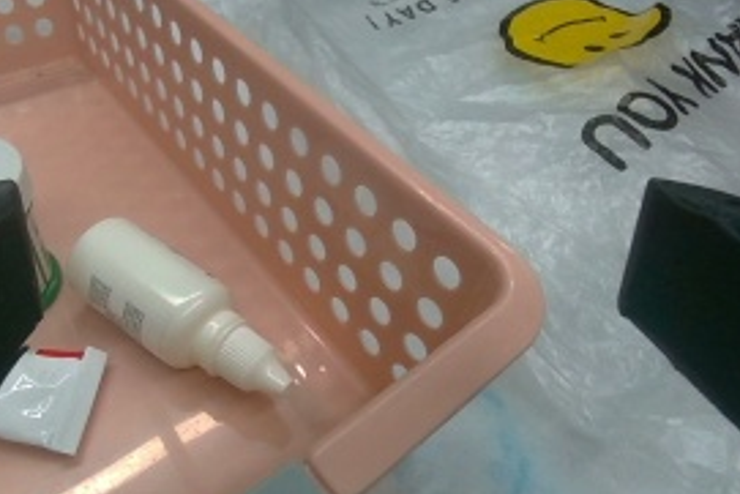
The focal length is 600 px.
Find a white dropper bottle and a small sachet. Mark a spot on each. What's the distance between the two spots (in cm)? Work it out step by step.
White dropper bottle: pixel (167, 307), depth ≈ 17.9 cm
Small sachet: pixel (42, 402), depth ≈ 17.7 cm
Gap in the image plane ≈ 4.7 cm
Depth gap = 17.9 - 17.7 = 0.2 cm
Total distance = sqrt(gap in the image plane^2 + depth gap^2) = sqrt(4.7^2 + 0.2^2) = 4.7 cm
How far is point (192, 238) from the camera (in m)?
0.23
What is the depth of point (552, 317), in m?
0.22
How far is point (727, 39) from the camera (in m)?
0.35
